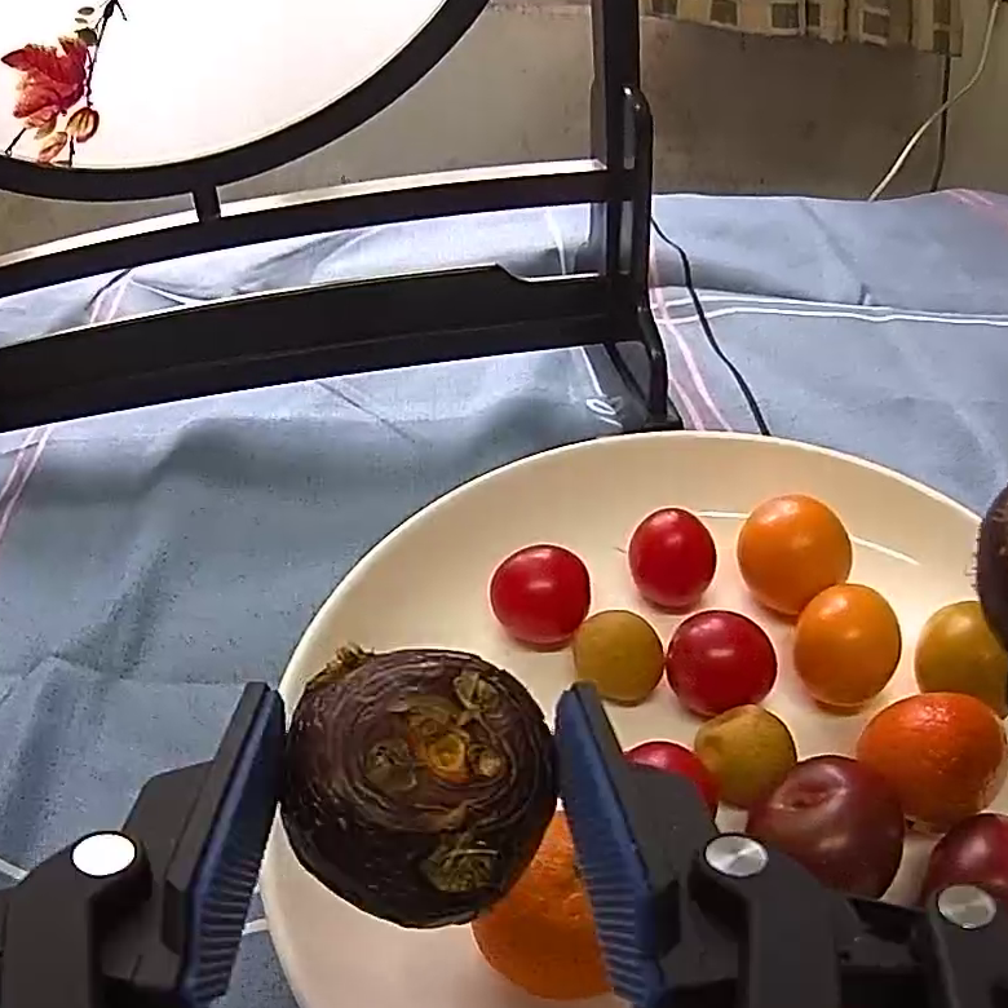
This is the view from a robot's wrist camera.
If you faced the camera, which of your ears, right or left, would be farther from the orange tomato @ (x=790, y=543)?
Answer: Right.
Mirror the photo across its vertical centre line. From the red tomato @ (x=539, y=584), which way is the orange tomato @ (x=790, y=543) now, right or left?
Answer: Left.
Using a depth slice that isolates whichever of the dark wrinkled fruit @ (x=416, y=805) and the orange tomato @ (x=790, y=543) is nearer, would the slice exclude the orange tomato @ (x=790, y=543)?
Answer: Yes.
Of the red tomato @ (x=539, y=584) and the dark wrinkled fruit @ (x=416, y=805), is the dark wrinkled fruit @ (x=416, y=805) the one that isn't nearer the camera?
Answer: No.
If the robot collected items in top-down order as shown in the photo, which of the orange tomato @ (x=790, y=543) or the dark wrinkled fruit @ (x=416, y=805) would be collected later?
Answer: The dark wrinkled fruit.
